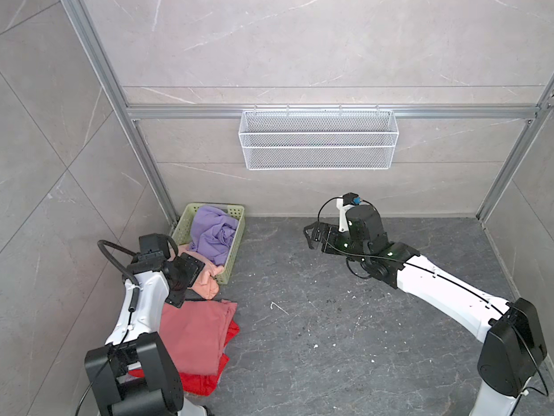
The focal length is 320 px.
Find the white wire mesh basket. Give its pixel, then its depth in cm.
(271, 143), 95.3 cm
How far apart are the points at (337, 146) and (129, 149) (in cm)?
63.5
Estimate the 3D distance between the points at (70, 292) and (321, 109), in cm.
77.9
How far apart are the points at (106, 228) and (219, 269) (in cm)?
32.0
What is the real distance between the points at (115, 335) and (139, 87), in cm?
73.4
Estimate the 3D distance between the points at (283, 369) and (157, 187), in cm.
74.6
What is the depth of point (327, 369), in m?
0.87
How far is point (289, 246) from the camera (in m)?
1.15
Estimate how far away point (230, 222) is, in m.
1.08
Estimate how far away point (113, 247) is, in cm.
72.9
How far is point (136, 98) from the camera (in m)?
0.92
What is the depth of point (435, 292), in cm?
55.2
